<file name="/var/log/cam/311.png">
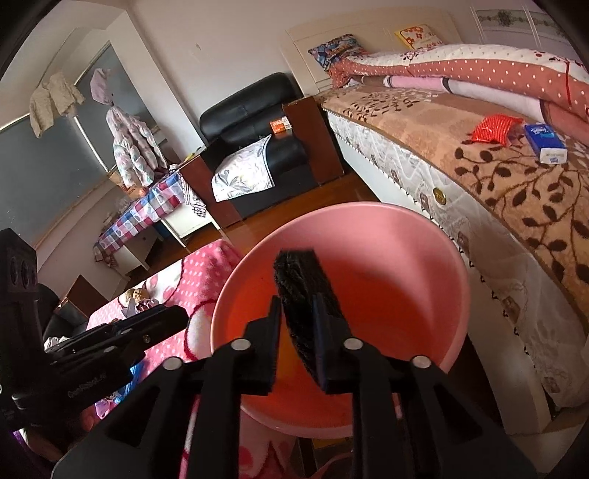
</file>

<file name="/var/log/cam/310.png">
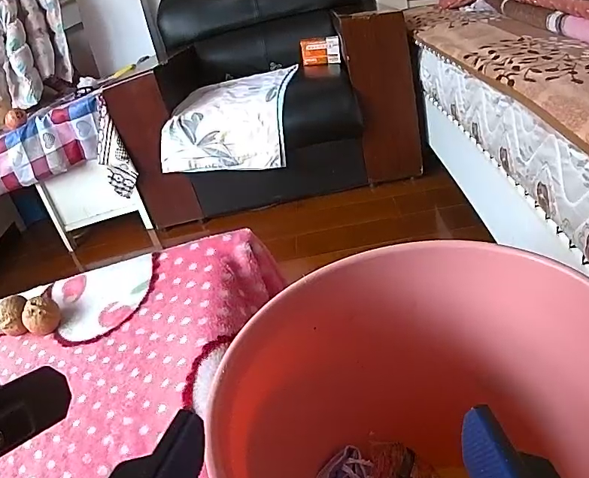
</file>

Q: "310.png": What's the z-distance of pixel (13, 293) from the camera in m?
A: 1.5 m.
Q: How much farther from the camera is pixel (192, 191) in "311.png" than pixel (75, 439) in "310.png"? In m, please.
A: 1.1 m.
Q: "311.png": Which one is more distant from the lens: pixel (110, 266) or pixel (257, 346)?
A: Pixel (110, 266).
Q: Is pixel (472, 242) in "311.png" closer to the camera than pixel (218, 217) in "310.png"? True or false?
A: True.
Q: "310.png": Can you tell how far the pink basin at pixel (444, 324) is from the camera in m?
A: 0.3 m.
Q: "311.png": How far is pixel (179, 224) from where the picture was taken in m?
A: 1.6 m.
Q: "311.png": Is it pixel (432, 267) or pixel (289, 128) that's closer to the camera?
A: Pixel (432, 267).
